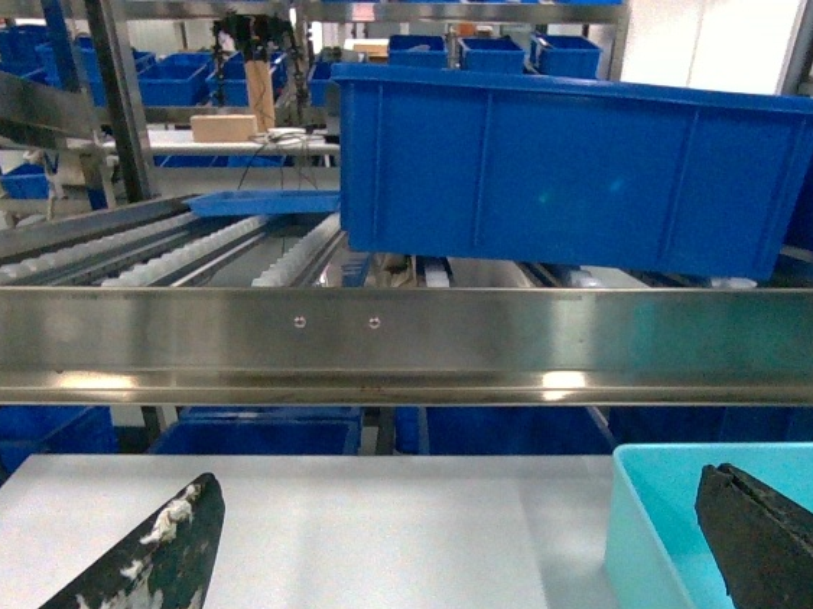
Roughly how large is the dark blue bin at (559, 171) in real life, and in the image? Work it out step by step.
Actual size ≈ 44.5 cm
Opposite edges: (342, 156), (799, 188)
Size in pixels = √((799 − 342)² + (188 − 156)²) = 458 px
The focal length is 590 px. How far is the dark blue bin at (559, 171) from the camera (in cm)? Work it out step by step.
Distance = focal length × actual size / size in pixels = 590 × 44.5 / 458 = 57.3 cm
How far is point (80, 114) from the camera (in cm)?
107.0
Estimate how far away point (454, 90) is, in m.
0.526
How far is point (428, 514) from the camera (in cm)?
48.6
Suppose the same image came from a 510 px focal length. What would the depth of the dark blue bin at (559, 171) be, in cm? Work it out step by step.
Distance = focal length × actual size / size in pixels = 510 × 44.5 / 458 = 49.6 cm
